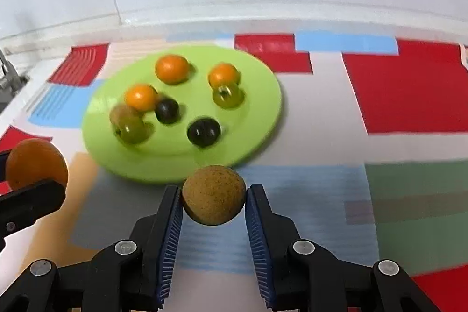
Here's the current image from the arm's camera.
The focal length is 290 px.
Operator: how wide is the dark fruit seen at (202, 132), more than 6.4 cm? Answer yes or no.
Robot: No
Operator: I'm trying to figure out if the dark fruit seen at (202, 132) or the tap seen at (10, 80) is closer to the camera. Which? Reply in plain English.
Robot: The dark fruit.
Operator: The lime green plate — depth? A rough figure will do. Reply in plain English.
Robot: That's 26 cm.
